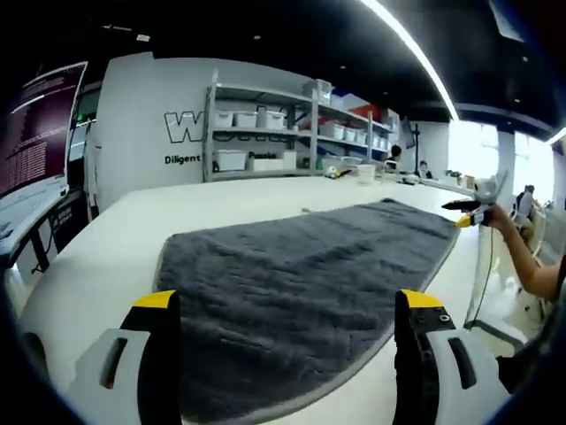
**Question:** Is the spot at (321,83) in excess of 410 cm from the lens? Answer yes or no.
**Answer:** No

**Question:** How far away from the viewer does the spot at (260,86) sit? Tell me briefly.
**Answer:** The spot at (260,86) is at a depth of 258 cm.

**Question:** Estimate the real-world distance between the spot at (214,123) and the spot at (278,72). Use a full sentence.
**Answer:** The real-world distance between the spot at (214,123) and the spot at (278,72) is approximately 170 cm.

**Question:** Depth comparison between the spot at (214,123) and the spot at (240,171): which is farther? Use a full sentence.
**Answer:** Between the spot at (214,123) and the spot at (240,171), the more distant from the lens is the spot at (240,171).

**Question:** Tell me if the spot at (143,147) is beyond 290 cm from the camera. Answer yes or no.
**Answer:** No

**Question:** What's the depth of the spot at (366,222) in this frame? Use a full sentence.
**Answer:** The camera is separated from the spot at (366,222) by 41 cm.

